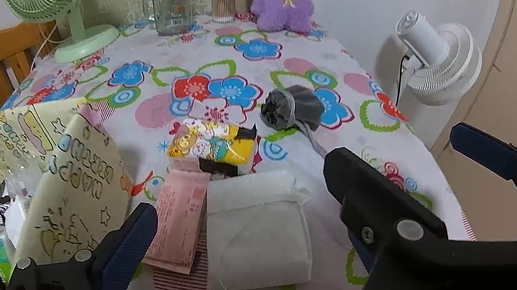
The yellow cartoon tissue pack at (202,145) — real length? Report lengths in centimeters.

around 7.4 centimetres

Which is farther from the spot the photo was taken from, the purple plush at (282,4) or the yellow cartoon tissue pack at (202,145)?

the purple plush

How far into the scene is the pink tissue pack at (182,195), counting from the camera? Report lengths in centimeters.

around 18.5 centimetres

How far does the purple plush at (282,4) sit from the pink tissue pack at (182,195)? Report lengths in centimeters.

around 42.0 centimetres

